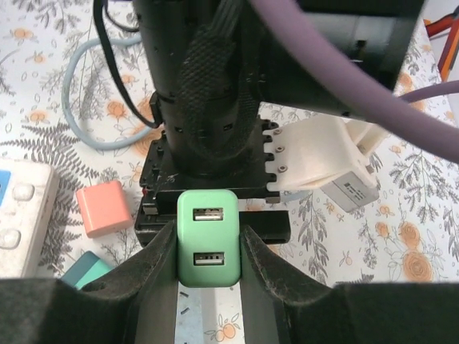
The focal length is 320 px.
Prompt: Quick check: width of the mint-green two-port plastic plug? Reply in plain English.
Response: The estimated width of the mint-green two-port plastic plug is 25 millimeters.

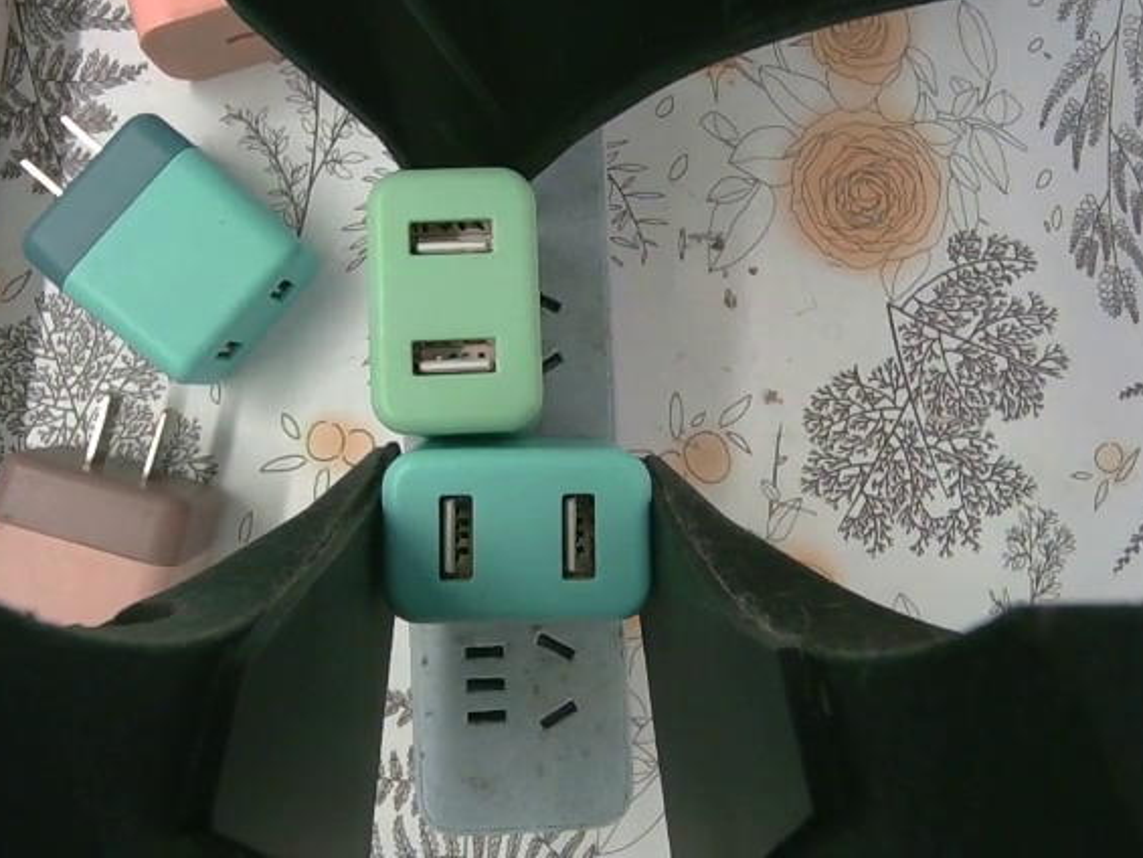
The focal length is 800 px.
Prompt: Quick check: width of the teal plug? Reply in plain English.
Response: The estimated width of the teal plug is 27 millimeters.

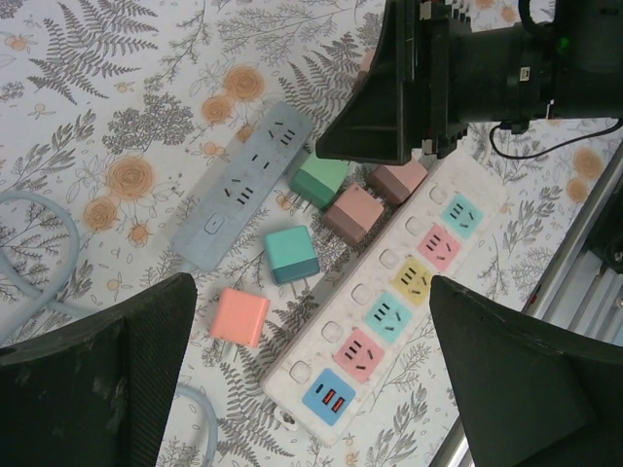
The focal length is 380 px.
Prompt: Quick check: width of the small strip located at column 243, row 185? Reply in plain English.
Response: The estimated width of the small strip located at column 243, row 185 is 43 millimeters.

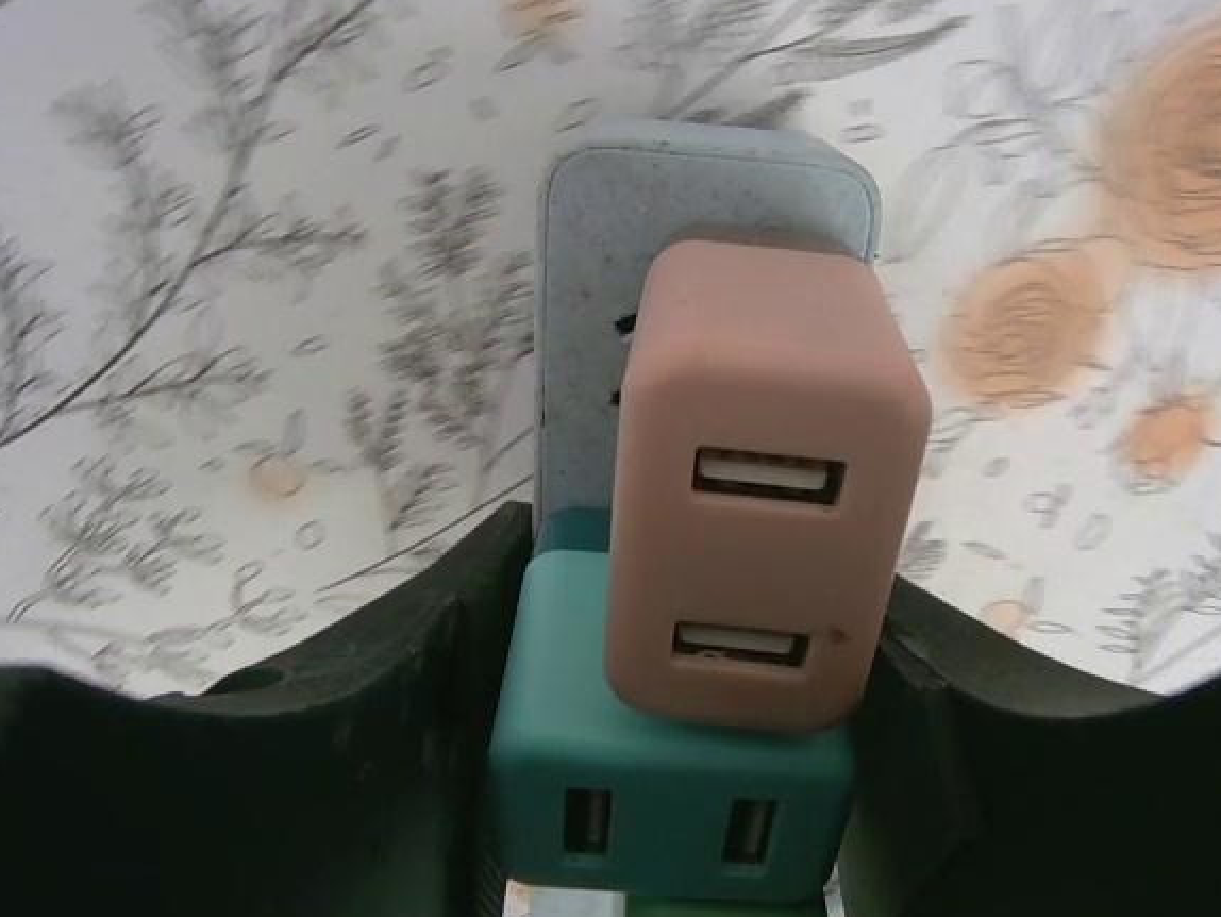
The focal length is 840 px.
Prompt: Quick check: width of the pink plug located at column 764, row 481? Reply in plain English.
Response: The estimated width of the pink plug located at column 764, row 481 is 27 millimeters.

